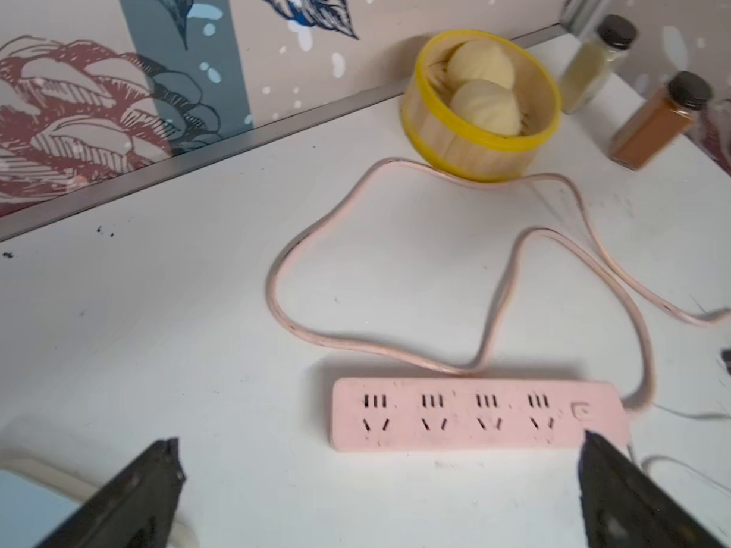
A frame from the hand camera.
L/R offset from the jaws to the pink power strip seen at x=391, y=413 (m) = right: 0.014
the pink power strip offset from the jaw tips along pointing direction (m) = 0.134
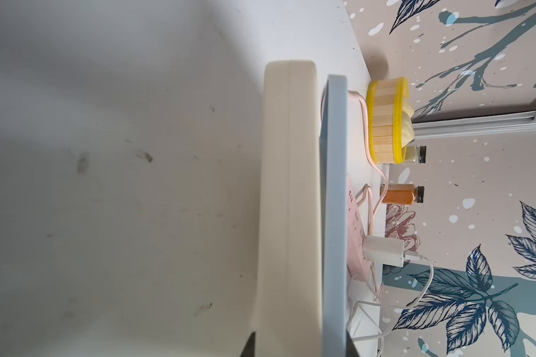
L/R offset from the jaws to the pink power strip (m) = right: 0.106
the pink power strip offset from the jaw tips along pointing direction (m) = 0.240
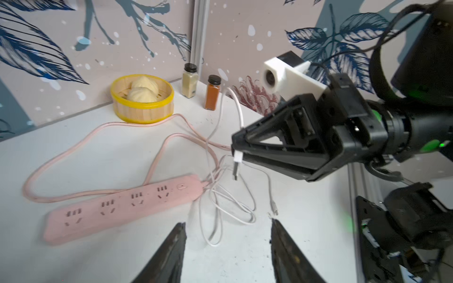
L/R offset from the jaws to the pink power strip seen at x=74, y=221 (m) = left: 0.223
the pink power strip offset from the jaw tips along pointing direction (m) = 0.095
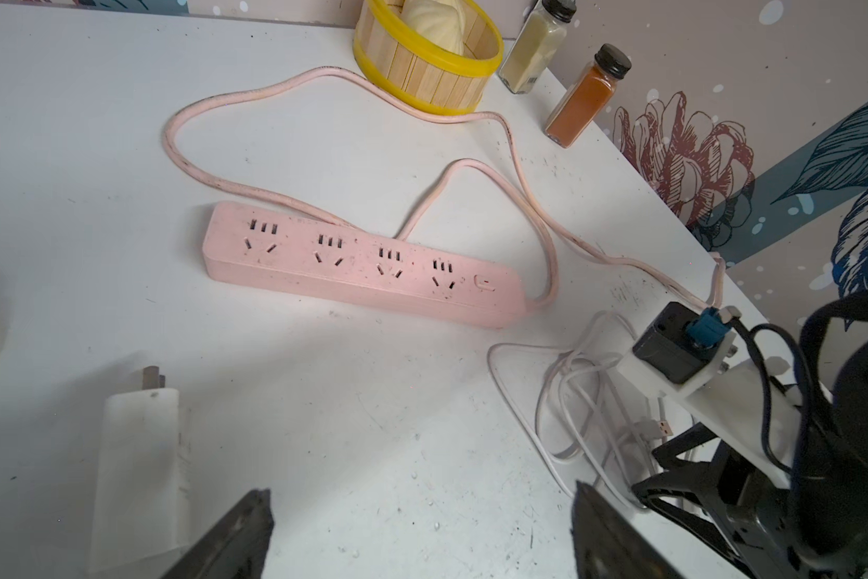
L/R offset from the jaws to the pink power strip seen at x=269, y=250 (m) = left: 0.092
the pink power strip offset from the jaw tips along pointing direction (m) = 0.150
